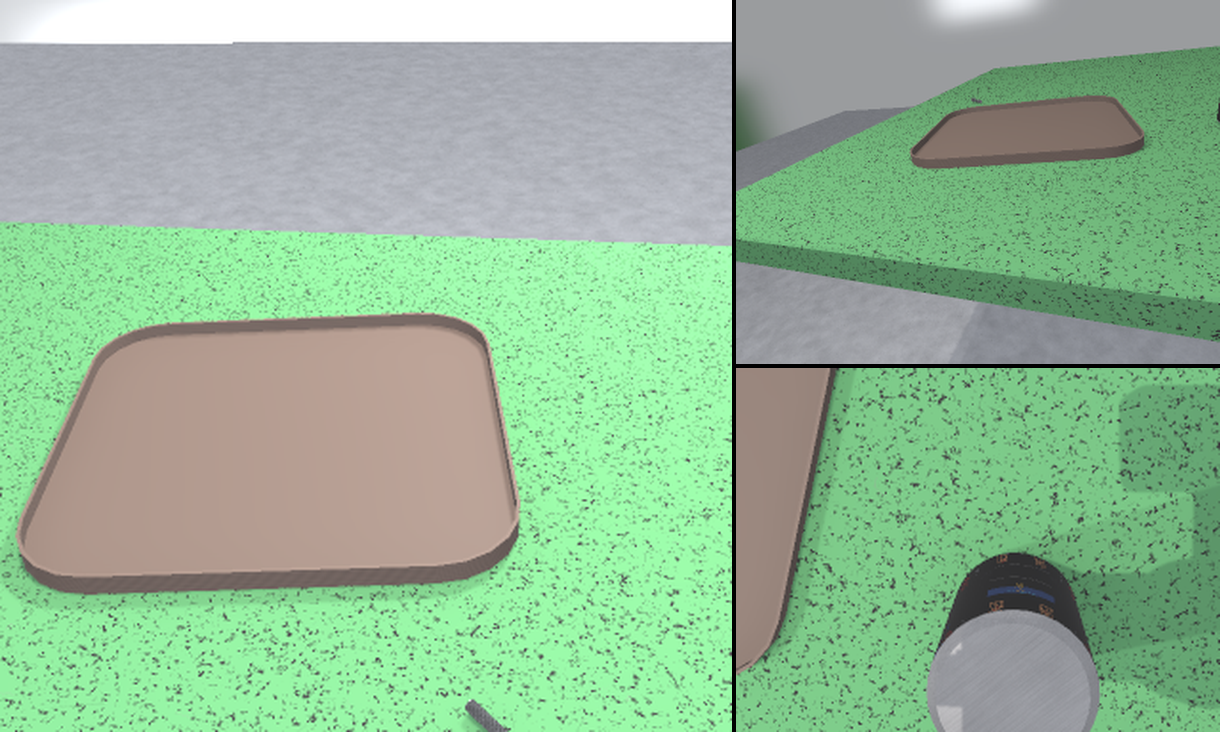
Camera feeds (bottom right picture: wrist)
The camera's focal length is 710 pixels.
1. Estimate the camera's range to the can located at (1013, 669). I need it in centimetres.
26.6 centimetres
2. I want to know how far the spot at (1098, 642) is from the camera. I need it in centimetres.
38.8 centimetres
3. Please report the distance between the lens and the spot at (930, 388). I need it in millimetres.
368 millimetres
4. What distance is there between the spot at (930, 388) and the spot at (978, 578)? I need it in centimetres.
10.4 centimetres
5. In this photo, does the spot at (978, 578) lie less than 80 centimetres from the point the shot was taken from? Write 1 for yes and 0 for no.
1
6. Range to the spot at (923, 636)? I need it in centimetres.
39.3 centimetres
